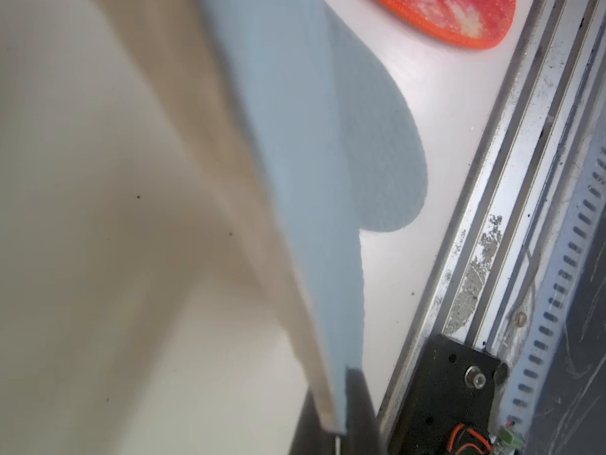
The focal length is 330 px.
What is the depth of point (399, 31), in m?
0.202
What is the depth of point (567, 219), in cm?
25.6
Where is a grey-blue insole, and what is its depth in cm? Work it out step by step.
Pixel: (377, 123)
Edge pixels: (340, 122), (409, 109)
Apparent size = √((409 − 340)² + (122 − 109)²) = 70 px
Real size ≈ 4.4 cm
Depth = focal length × real size ÷ apparent size = 330 × 4.4 ÷ 70 = 20.7 cm
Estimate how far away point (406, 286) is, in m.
0.215
